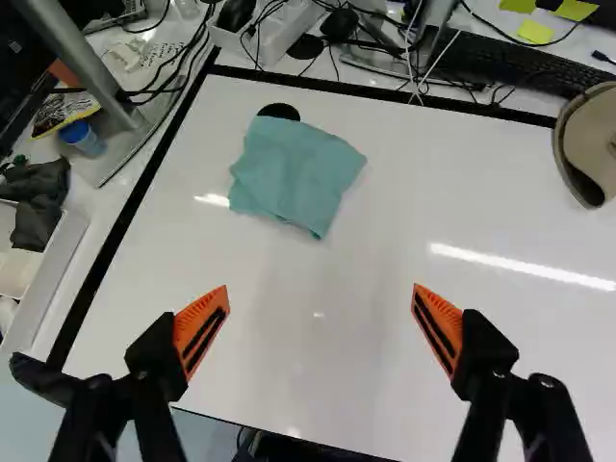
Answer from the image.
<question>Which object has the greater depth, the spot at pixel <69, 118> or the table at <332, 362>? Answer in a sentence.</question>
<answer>Checking the spot at pixel <69, 118> against the table at <332, 362>, the farther from the camera turns out to be the spot at pixel <69, 118>.</answer>
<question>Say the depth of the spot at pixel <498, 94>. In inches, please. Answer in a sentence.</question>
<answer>The spot at pixel <498, 94> lies at roughly 18.8 in from the camera.</answer>
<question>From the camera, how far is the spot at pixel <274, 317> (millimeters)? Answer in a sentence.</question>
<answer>The depth of the spot at pixel <274, 317> is 334 mm.</answer>
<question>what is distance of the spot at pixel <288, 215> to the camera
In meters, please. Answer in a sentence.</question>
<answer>The range from the camera to the spot at pixel <288, 215> is 0.361 m.</answer>
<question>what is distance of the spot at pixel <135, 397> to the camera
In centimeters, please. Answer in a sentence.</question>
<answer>The spot at pixel <135, 397> lies at roughly 9.4 cm from the camera.</answer>
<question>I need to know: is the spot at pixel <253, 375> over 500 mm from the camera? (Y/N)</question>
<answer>N</answer>
